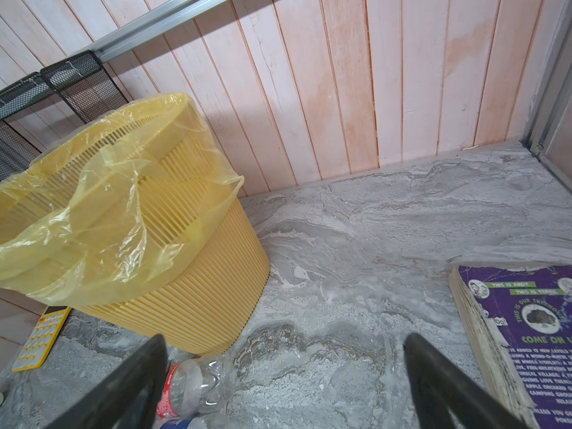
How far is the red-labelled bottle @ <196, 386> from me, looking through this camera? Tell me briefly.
Roughly 304 mm.

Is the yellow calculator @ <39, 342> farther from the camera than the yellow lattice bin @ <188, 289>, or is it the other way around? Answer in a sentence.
The yellow calculator lies farther out.

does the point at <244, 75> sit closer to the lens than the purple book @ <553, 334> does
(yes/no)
no

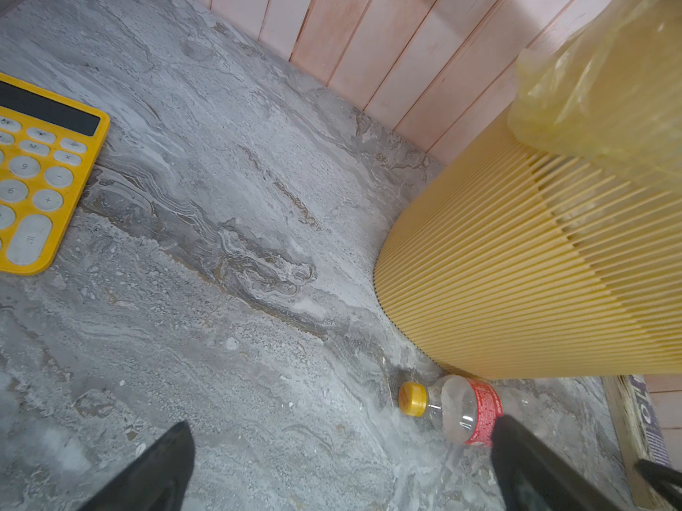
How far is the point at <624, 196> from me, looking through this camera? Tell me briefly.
Roughly 161 mm.

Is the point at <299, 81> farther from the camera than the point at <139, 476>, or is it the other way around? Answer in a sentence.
The point at <299, 81> lies farther out.

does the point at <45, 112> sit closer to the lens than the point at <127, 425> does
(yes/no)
no

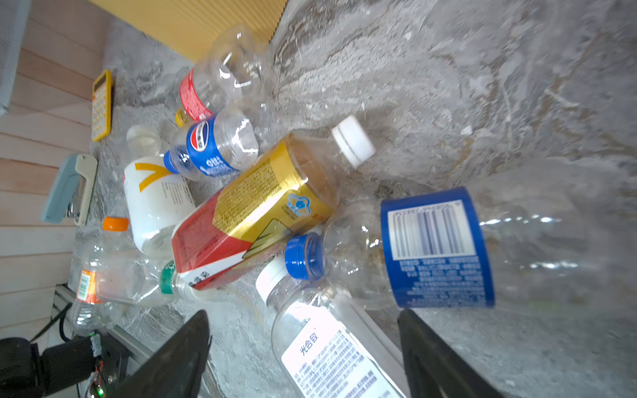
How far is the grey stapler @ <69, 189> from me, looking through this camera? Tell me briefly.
Roughly 477 mm.

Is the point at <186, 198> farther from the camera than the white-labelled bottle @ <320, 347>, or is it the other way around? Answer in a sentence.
The point at <186, 198> lies farther out.

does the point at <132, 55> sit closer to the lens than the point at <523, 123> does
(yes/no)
no

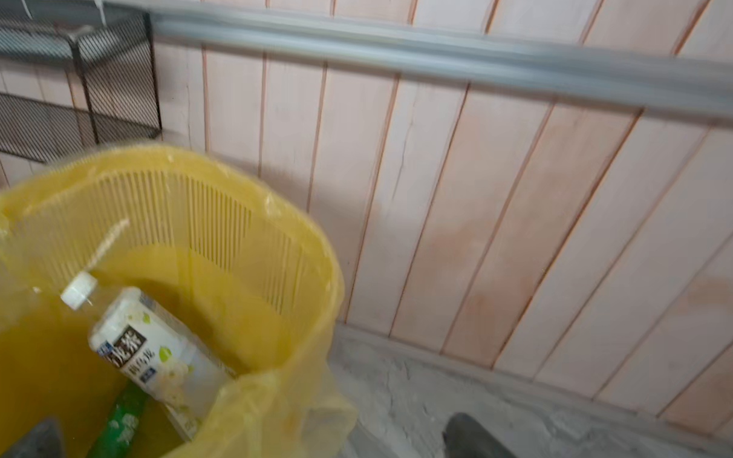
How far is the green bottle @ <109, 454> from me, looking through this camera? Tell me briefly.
Roughly 318 mm.

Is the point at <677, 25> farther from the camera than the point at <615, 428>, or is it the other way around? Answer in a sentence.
The point at <615, 428> lies farther out.

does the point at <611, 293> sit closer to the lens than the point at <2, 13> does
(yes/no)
no

